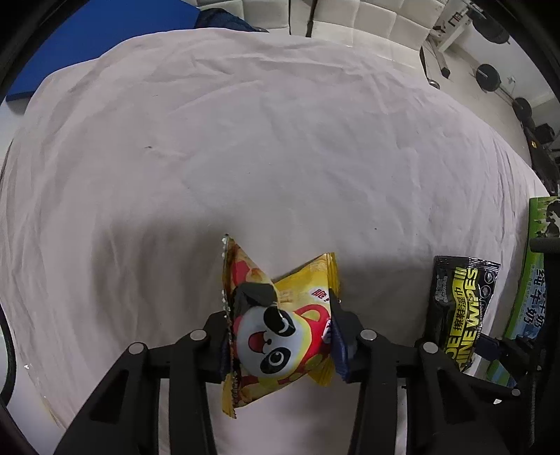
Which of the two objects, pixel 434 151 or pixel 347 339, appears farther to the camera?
pixel 434 151

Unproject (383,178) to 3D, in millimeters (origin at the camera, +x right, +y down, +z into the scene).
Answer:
(71, -42, 135)

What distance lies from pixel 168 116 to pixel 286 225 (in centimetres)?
12.4

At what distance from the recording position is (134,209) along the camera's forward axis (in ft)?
0.423

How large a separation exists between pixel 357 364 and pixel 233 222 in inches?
4.15

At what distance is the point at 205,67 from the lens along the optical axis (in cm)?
12.8

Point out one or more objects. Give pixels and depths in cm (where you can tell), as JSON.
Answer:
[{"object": "white wrinkled sheet", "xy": [244, 139], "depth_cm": 13.1}, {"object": "blue mat", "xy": [91, 46]}, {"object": "padded white headboard", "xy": [367, 17]}, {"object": "yellow panda snack bag", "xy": [277, 329], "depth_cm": 7.9}]

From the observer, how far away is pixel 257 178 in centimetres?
13.2

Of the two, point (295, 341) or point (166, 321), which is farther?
point (166, 321)

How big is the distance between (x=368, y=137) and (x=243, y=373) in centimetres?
16.2

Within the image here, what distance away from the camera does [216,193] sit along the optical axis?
132mm

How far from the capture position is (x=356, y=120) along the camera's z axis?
0.436ft

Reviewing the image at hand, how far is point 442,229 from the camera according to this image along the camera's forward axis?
0.137 m

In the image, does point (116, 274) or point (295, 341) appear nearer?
point (295, 341)

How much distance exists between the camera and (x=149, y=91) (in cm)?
12.6

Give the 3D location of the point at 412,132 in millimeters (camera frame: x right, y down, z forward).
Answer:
(104, -85, 134)

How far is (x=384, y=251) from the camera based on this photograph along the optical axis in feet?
0.443

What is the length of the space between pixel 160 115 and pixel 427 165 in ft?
0.699
